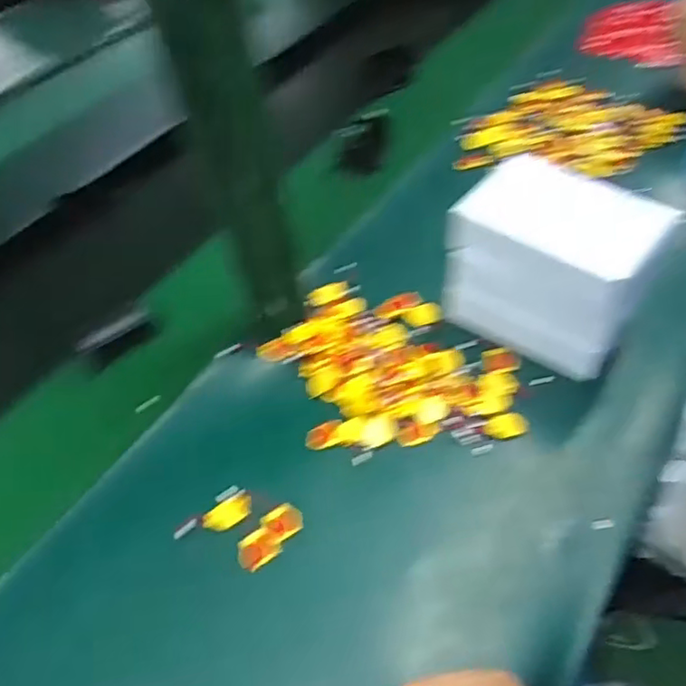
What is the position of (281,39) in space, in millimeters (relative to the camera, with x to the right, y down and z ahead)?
(-123, -603, 1214)

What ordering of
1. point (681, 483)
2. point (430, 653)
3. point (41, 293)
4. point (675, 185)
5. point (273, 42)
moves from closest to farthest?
point (430, 653) < point (681, 483) < point (675, 185) < point (41, 293) < point (273, 42)

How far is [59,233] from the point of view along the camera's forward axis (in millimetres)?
755

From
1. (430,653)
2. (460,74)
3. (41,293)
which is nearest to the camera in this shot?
(430,653)

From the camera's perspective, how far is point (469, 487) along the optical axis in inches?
18.66

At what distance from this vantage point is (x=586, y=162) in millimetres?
721

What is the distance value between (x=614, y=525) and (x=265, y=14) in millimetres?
1132

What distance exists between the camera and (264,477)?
1.609 ft

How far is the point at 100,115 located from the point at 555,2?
29.42 inches

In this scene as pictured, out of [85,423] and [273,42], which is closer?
[85,423]

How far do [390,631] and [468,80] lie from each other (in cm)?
71.1

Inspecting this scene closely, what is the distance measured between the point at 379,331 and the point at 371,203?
0.729 ft

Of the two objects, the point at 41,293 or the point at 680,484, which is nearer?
the point at 680,484

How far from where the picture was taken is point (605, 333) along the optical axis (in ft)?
1.542

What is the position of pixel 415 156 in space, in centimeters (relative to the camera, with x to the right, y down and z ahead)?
(9.0, -23.0, 75.3)

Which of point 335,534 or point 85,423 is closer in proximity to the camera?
point 335,534

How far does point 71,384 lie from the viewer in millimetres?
591

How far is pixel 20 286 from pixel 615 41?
87.5cm

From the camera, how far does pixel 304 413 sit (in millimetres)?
506

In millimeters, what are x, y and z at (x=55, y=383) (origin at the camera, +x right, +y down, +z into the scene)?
(-274, 38, 584)

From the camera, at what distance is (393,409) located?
497 millimetres

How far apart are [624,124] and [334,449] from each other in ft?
1.844

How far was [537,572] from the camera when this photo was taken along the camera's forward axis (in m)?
0.434
